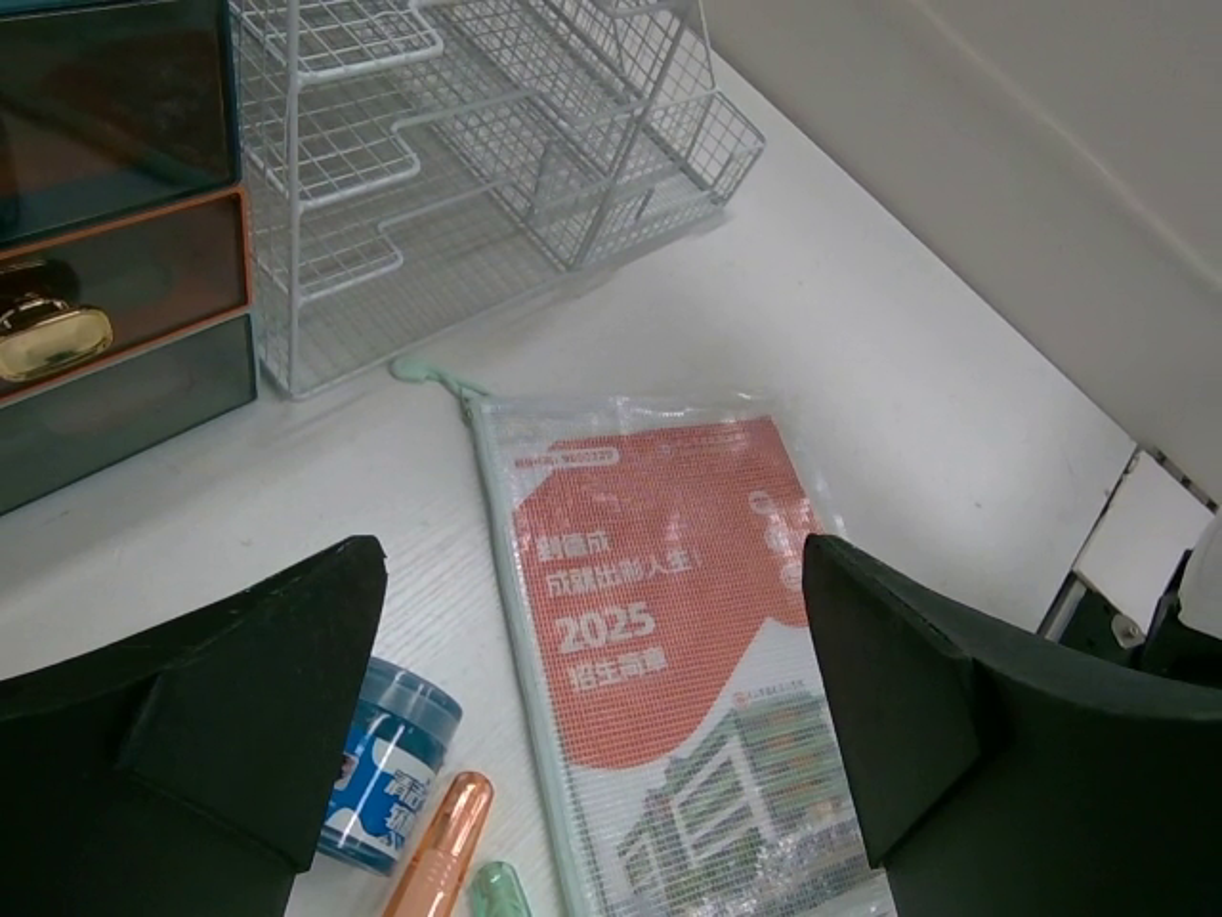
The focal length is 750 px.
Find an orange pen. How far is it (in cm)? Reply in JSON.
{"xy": [430, 887], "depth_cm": 32.0}
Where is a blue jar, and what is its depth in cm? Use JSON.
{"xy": [405, 721], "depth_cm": 30.6}
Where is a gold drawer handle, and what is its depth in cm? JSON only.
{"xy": [48, 335], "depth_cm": 26.3}
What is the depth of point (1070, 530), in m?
0.591
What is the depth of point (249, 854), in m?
0.095
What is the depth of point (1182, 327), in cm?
61.1
